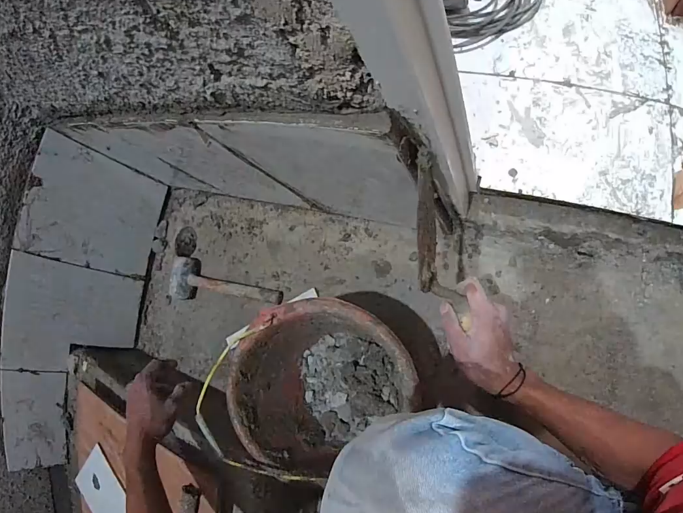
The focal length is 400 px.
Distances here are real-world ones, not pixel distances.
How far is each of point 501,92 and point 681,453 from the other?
1.910ft

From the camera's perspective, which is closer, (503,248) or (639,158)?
(639,158)

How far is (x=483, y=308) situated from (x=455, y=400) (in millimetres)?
302

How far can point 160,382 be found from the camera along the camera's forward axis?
0.532m

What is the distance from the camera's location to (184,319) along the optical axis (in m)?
0.948

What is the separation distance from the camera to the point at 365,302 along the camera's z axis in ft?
2.548

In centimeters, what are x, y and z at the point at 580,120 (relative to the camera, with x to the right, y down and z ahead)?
(37.0, -21.5, 52.5)

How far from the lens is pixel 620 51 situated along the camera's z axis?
20.06 inches

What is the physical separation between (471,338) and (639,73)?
0.541 m

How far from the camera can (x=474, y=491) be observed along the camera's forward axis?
8.52 inches

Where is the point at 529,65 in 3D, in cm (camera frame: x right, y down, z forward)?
(30.9, -32.6, 57.2)

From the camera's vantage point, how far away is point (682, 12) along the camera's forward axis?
438 millimetres

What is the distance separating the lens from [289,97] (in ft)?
1.087

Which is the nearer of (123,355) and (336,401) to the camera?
(336,401)

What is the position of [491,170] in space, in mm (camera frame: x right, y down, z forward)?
(225, -131, 570)

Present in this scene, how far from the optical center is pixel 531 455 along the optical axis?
0.264 metres

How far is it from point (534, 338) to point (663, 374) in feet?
0.837

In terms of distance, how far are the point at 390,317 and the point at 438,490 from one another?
55.4 centimetres

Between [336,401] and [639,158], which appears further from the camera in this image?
[336,401]

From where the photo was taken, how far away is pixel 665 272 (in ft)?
1.716

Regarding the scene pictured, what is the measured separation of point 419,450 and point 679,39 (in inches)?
32.24
